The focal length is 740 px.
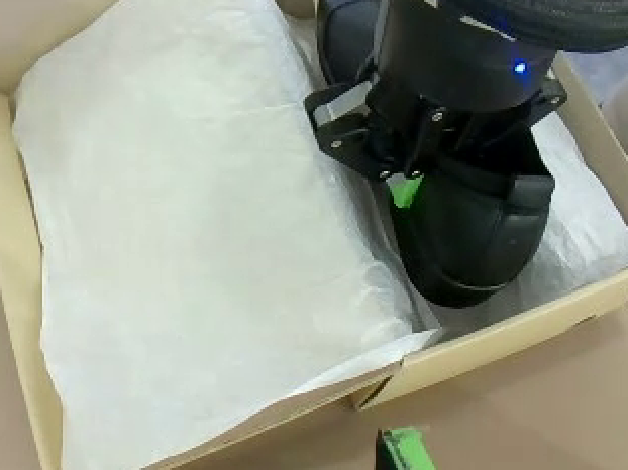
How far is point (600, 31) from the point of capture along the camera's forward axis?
0.205 m

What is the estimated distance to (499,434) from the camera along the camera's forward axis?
46.0 cm

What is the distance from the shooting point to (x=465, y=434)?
46.1 centimetres

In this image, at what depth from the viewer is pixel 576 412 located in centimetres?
46.5

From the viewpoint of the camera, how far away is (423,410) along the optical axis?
0.470 m

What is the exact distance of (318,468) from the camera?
0.444 m

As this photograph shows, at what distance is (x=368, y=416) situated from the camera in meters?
0.459

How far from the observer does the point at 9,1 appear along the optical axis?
0.605 m

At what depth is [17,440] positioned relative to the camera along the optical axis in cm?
44.8
